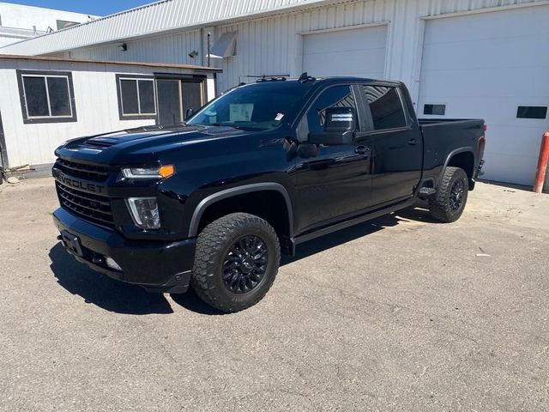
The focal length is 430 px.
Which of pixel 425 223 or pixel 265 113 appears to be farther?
pixel 425 223

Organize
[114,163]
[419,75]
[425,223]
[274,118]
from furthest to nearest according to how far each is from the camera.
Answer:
[419,75] → [425,223] → [274,118] → [114,163]

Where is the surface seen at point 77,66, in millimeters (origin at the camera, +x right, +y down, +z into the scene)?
(-4696, -3325, 10219)

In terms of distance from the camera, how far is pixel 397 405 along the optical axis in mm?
2535

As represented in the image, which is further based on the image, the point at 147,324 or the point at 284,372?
the point at 147,324

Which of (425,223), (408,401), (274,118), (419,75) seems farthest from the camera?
(419,75)

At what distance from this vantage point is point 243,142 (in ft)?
11.4

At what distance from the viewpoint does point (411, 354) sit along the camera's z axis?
3051mm

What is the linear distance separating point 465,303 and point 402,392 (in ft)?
5.01

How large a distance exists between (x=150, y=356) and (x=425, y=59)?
372 inches

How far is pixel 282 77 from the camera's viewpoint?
194 inches

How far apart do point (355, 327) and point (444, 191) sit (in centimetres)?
336

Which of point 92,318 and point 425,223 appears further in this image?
point 425,223

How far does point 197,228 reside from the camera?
3248 millimetres

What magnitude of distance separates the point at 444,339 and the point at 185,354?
1929 mm

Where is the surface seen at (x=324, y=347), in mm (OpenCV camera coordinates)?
(367, 1032, 3133)

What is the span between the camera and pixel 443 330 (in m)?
3.38

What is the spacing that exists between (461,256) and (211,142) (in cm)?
336

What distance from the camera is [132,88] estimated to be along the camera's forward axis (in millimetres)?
11336

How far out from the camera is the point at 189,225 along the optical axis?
3.13m

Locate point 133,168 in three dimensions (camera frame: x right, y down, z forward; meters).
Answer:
(-1.00, -0.27, 3.05)

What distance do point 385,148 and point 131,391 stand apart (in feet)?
11.5

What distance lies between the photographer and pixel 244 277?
3586mm
